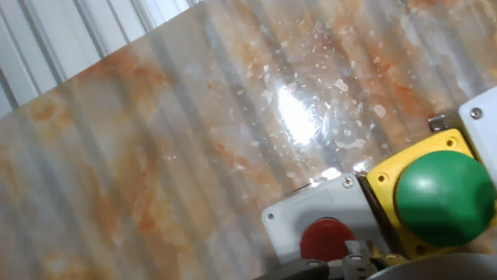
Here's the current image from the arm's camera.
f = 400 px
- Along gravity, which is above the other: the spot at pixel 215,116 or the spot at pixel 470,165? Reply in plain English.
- The spot at pixel 470,165 is higher.
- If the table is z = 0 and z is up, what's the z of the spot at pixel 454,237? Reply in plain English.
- It's 8.5 centimetres up.
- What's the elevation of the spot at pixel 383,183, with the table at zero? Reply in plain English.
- Its height is 6.6 centimetres.
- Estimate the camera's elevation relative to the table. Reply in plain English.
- It's 34.4 centimetres up.
